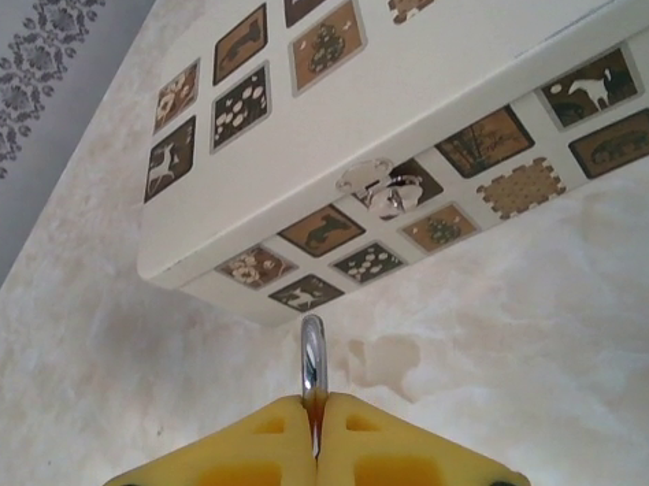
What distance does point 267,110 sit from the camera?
233mm

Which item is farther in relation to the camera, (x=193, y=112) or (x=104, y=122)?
(x=104, y=122)

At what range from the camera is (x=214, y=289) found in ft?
0.84

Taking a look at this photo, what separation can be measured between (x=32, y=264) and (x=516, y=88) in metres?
0.54

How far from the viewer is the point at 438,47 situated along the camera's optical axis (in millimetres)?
181

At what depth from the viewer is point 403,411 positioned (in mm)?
230

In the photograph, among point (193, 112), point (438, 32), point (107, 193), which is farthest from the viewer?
point (107, 193)

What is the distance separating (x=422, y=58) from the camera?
0.18 metres

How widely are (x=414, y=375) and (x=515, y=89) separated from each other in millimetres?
125

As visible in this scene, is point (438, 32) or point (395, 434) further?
point (438, 32)

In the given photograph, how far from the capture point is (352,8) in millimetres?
223

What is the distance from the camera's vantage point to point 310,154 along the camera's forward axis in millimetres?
202

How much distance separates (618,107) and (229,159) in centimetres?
15.2

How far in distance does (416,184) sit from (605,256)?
76mm

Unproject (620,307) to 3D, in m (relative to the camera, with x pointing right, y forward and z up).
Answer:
(0.105, 0.194, -0.023)

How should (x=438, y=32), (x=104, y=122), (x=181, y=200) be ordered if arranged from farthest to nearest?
(x=104, y=122) > (x=181, y=200) > (x=438, y=32)

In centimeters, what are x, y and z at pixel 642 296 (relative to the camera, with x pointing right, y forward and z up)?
(11.1, 19.1, -1.9)

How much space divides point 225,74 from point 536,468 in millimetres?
222

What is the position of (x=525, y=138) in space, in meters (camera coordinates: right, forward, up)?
(0.072, 0.194, 0.037)

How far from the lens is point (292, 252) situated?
236mm

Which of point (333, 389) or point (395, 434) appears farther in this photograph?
point (333, 389)

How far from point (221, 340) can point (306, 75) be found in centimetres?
16.9

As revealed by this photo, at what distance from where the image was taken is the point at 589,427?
18.5cm
